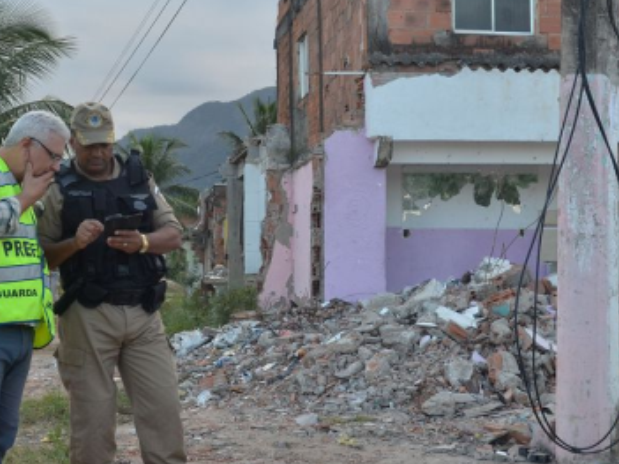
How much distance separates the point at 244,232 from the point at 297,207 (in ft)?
21.7

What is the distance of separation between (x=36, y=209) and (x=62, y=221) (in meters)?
0.12

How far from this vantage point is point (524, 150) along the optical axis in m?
14.7

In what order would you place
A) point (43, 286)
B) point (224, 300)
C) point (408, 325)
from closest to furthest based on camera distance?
1. point (43, 286)
2. point (408, 325)
3. point (224, 300)

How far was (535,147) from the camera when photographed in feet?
48.2

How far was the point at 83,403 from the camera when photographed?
176 inches

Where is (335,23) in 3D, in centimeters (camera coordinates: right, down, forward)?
(40, -317, 1583)

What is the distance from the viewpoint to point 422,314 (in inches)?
445

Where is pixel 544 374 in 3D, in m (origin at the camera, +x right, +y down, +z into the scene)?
(2.10, 1.28, 9.34)

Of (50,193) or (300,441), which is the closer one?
(50,193)

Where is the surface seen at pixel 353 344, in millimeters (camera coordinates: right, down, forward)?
(441, 1122, 10482)

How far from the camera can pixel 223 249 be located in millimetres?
32846

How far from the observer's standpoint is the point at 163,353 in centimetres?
462

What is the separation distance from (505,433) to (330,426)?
63.6 inches

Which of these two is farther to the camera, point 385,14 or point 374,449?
point 385,14

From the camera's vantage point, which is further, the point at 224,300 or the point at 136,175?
the point at 224,300

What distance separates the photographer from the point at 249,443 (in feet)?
23.5

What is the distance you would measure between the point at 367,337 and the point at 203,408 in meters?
2.01

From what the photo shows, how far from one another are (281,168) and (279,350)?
6926mm

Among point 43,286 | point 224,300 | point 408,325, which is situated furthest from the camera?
point 224,300

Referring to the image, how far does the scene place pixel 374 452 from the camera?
6.68m

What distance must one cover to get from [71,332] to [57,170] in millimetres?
686

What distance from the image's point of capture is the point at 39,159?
426cm
